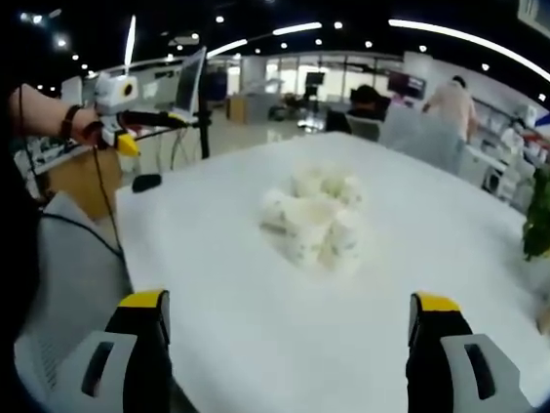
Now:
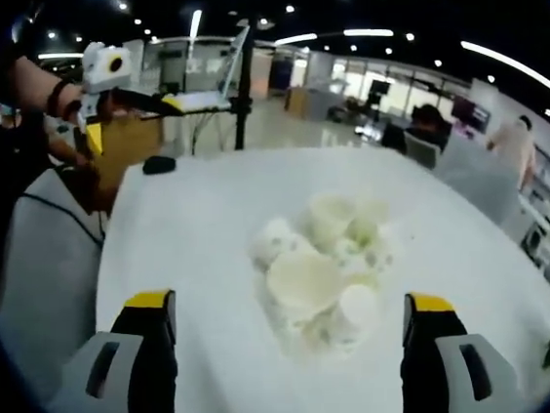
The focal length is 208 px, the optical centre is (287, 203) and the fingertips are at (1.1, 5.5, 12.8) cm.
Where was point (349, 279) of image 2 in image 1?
[337, 208]
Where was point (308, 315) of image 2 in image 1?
[320, 239]
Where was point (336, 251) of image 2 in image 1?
[320, 199]
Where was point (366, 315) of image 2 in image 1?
[356, 221]
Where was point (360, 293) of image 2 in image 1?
[347, 211]
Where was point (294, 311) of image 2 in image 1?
[310, 234]
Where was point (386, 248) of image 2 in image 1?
[354, 191]
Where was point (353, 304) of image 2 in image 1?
[345, 217]
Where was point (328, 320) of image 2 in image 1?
[332, 236]
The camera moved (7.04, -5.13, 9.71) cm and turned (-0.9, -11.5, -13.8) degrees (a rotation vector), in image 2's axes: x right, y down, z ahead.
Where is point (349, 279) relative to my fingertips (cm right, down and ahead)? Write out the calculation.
In image 1: (337, 208)
Lens distortion: too large to triangulate
Depth ≈ 20.7 cm
Right of the camera ≈ 6.8 cm
Down from the camera ≈ 8.2 cm
From the fingertips = (right, down, depth) − fingertips = (6.8, 8.2, 20.7) − (1.1, 5.5, 12.8) = (5.7, 2.7, 7.9) cm
Would closing now pinch that exact spot? no
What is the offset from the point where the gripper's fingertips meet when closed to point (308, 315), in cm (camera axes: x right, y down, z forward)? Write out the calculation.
In image 1: (320, 239)
Lens distortion: too large to triangulate
Depth ≈ 18.2 cm
Right of the camera ≈ 2.1 cm
Down from the camera ≈ 11.0 cm
From the fingertips = (right, down, depth) − fingertips = (2.1, 11.0, 18.2) − (1.1, 5.5, 12.8) = (1.0, 5.5, 5.4) cm
Would closing now pinch that exact spot? no
